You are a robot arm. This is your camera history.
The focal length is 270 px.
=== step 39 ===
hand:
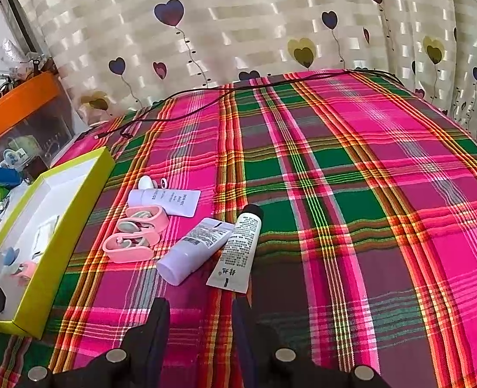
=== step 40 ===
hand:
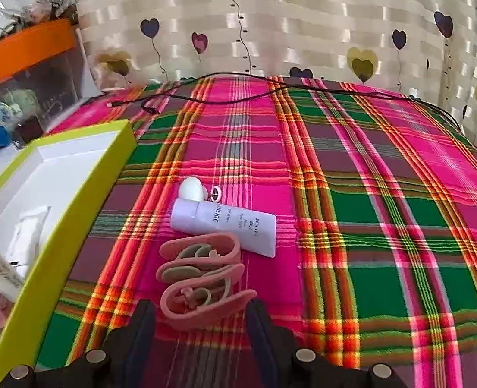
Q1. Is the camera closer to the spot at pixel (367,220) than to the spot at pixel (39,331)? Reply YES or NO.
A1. NO

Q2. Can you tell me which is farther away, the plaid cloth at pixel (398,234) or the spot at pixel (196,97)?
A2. the spot at pixel (196,97)

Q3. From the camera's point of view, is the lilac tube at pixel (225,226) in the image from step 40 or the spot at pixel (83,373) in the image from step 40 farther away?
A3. the lilac tube at pixel (225,226) in the image from step 40

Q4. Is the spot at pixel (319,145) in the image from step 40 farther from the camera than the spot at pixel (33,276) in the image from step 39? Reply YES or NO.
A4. YES

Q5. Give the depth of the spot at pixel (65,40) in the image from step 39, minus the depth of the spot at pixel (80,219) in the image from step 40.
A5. 269 mm

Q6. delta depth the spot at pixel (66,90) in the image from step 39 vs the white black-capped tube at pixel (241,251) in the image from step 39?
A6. ~339 mm

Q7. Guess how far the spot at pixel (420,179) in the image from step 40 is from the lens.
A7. ~227 mm

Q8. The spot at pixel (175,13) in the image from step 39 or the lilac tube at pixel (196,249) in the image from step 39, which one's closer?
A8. the lilac tube at pixel (196,249) in the image from step 39

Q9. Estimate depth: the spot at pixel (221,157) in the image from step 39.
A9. ~311 mm

